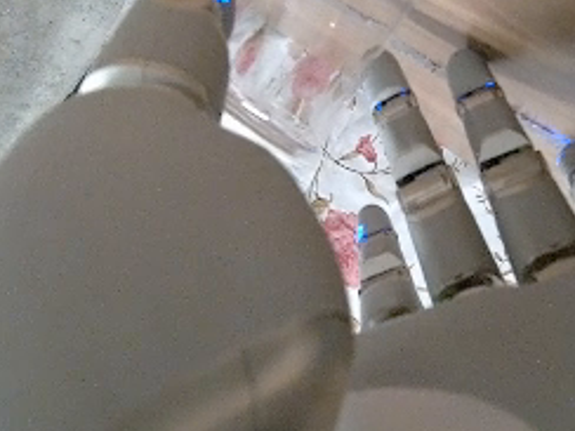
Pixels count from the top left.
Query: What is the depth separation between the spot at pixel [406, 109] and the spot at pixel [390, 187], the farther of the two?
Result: 36.8 cm
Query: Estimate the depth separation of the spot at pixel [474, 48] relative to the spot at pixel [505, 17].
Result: 3.9 cm
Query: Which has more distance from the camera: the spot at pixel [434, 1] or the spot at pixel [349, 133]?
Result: the spot at pixel [349, 133]
